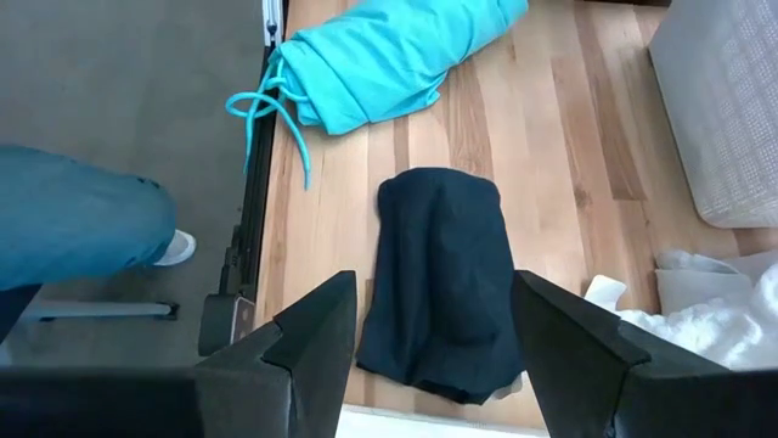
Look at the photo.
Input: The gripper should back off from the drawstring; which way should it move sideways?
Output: right
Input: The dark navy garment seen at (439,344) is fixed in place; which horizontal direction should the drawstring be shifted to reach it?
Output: right
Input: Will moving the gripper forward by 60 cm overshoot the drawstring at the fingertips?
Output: Yes.
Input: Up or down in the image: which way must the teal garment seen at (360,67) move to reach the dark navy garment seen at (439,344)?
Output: down
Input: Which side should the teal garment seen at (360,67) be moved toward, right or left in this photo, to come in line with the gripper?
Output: right
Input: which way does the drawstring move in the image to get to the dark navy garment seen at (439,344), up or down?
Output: down
